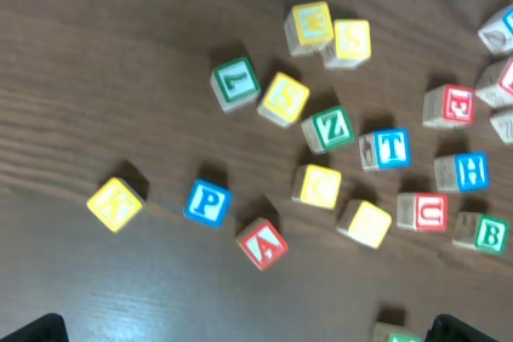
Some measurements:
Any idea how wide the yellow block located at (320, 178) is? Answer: 0.029 m
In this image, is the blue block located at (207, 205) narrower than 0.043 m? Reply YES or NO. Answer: YES
